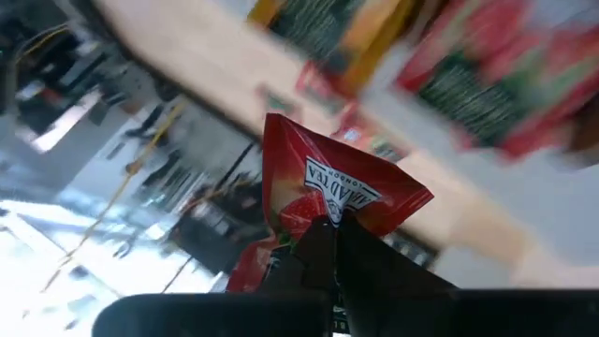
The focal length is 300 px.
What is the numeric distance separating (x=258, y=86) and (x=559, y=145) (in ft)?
0.99

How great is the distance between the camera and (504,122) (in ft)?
0.64

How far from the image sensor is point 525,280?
0.43 meters

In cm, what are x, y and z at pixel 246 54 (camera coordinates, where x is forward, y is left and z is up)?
(32.7, 6.0, 12.6)

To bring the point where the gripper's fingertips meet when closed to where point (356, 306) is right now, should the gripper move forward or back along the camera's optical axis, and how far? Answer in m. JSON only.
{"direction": "back", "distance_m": 0.032}

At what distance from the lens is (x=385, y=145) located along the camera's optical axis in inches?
12.74

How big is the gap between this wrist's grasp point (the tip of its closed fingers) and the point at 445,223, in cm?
36.0

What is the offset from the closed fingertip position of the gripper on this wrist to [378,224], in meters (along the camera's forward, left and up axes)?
(-0.009, -0.015, 0.002)

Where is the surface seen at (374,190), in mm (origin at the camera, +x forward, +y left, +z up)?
(96, -23, -6)

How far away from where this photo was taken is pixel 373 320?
64mm

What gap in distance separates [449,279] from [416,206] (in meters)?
0.38

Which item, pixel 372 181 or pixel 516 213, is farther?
pixel 516 213

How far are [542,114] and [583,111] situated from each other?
18 millimetres

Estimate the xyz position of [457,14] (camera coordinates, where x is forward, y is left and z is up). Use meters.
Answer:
(0.155, -0.080, 0.081)

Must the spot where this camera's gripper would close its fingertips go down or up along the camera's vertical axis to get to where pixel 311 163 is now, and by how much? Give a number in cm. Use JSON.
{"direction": "up", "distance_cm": 2.2}

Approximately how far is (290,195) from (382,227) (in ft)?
0.11

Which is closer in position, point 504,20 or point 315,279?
point 315,279

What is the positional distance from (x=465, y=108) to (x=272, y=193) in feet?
0.54

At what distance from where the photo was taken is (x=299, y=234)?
0.340 feet

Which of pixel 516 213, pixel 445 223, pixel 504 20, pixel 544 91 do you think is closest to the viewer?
pixel 504 20

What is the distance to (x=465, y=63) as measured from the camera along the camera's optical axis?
17.4 cm

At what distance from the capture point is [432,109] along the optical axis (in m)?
0.23

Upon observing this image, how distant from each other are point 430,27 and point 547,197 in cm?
17.6

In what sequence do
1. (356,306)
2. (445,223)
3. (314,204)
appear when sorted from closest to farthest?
(356,306) → (314,204) → (445,223)

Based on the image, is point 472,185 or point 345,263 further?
point 472,185

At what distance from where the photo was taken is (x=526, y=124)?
18.7 centimetres

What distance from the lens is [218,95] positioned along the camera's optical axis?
0.50 metres
